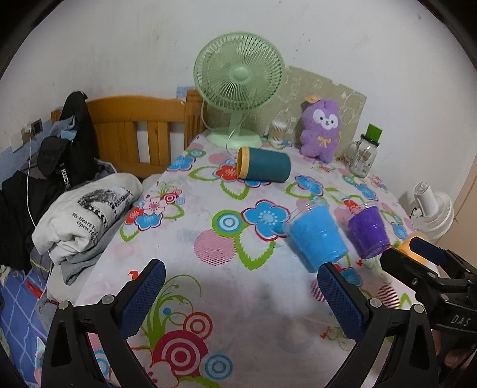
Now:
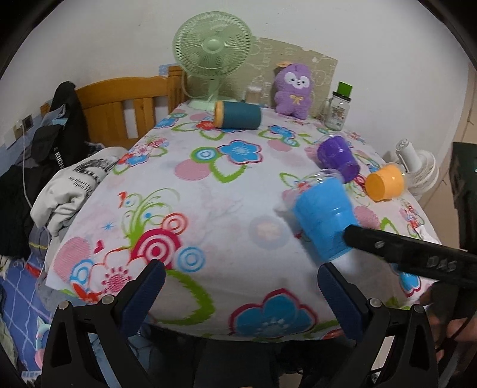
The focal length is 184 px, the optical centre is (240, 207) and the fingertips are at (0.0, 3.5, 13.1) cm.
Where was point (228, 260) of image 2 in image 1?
[256, 366]
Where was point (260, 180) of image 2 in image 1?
[290, 265]
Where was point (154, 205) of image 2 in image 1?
[173, 298]
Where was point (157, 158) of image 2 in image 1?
[172, 222]
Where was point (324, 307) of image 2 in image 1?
out of view
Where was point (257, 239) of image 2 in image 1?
[284, 343]
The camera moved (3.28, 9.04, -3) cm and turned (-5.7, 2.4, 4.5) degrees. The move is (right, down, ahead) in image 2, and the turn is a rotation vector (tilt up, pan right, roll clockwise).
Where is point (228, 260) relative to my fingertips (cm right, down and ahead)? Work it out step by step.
Match in image 1: (256, 366)
Lens distortion: too large to triangulate
Depth by eye: about 17.5 cm
Right of the camera = (x - centre x) * depth / focal length = (228 - 240) * 17.5 / 184 = -1.1 cm
Down from the camera = (y - centre y) * depth / focal length = (260 - 207) * 17.5 / 184 = 5.0 cm
From the fingertips = (right, down, depth) - fingertips = (-1.1, 5.0, 17.5) - (0.0, 3.5, 13.1) = (-1.1, 1.5, 4.4) cm
Is that point where the fingertips would close? no
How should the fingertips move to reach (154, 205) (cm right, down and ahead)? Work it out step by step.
Match in image 1: (173, 298)
Lens distortion: too large to triangulate
Depth by eye: about 21.2 cm
Right of the camera: about -10.7 cm
Down from the camera: about -0.3 cm
From the fingertips = (right, down, depth) - fingertips = (-10.7, -0.3, 21.2) - (0.0, 3.5, 13.1) = (-10.7, -3.8, 8.1) cm
Is that point where the fingertips would close? no
